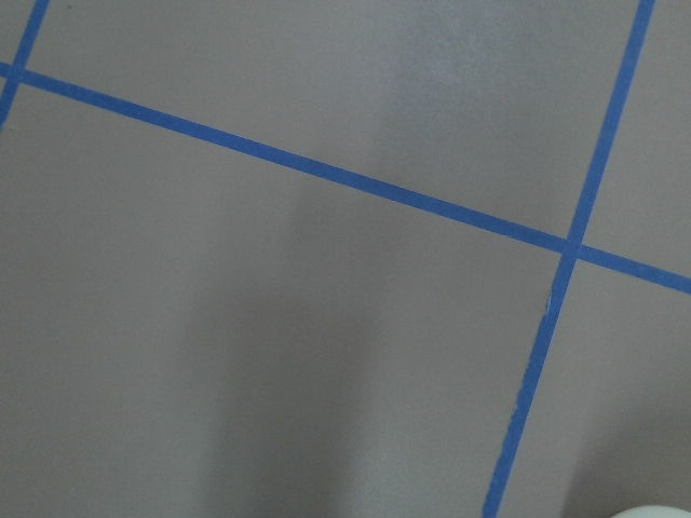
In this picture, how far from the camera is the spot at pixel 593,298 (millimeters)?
about 325 millimetres
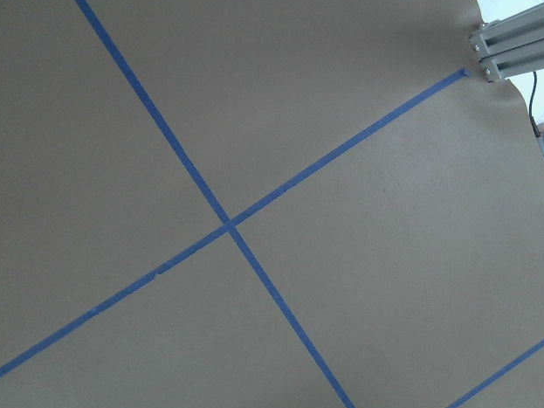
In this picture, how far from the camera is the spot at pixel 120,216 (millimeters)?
about 465 millimetres
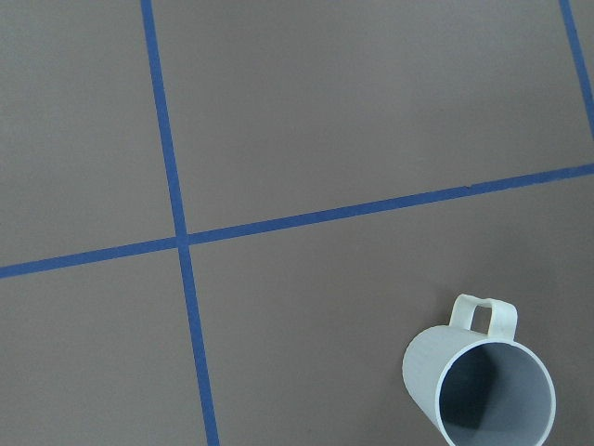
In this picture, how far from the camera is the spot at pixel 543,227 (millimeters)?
about 397 millimetres
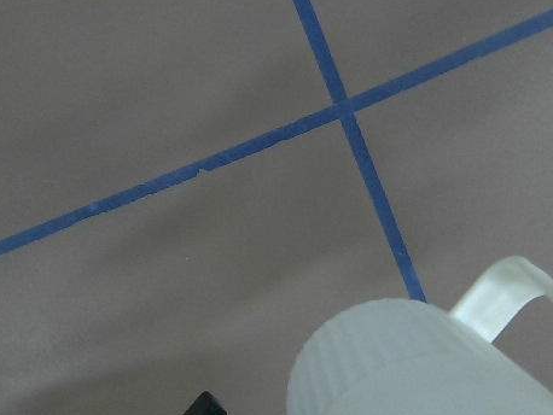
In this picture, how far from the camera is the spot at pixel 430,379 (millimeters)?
about 157 millimetres
